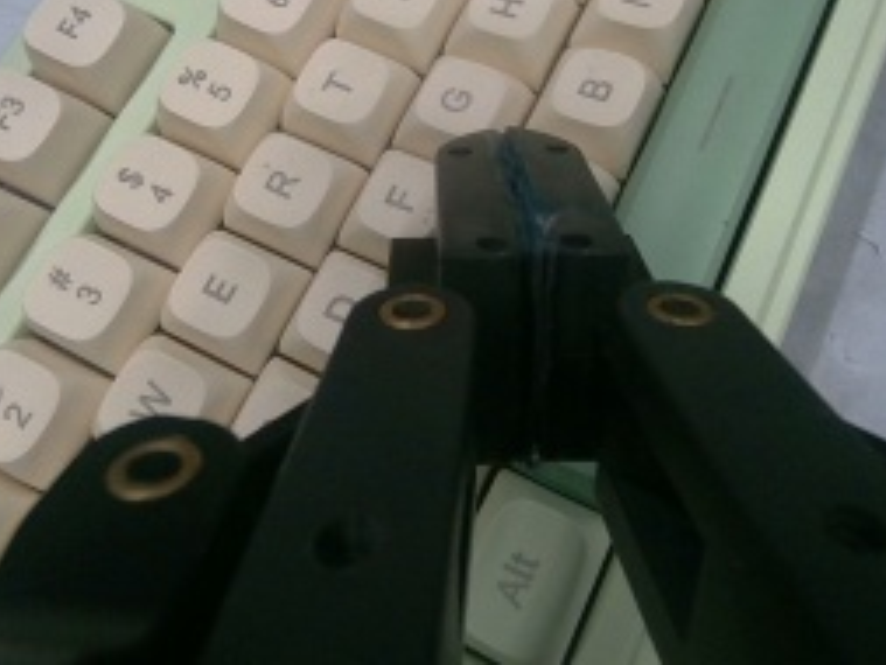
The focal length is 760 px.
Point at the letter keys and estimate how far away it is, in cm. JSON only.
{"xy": [351, 89], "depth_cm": 12.2}
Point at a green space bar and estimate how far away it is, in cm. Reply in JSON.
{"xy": [751, 50], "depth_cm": 11.7}
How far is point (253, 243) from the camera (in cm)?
11.9
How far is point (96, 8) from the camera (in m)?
0.127
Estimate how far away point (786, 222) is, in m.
0.115
